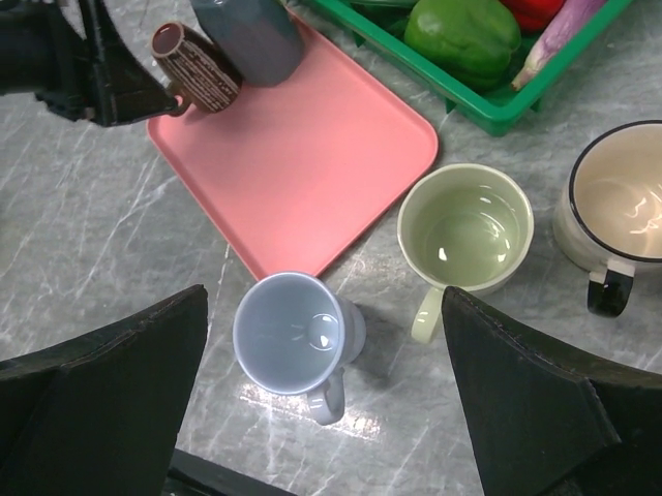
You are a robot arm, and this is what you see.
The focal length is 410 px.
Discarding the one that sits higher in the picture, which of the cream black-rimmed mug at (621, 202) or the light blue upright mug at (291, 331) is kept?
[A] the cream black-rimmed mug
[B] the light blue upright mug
[B]

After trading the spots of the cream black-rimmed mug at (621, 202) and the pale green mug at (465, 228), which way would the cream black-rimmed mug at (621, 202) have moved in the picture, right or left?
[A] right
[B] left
[B]

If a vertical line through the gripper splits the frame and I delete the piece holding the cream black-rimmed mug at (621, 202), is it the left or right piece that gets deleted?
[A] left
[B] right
[B]

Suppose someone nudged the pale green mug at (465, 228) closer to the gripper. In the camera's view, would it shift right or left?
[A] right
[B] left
[B]

